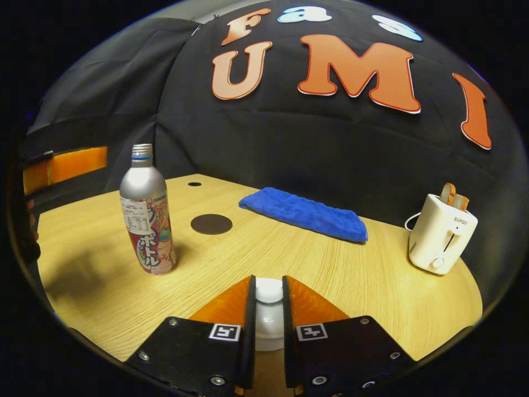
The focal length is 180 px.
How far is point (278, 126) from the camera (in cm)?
52.4
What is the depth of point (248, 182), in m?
0.673
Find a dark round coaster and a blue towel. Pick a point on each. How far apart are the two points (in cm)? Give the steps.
Dark round coaster: at (210, 224), depth ≈ 38.9 cm
Blue towel: at (286, 207), depth ≈ 48.5 cm
Difference across the image ≈ 18.7 cm
Depth difference = 48.5 - 38.9 = 9.6 cm
Total distance = sqrt(difference across the image^2 + depth difference^2) = sqrt(18.7^2 + 9.6^2) = 21.0 cm
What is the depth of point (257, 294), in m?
0.116
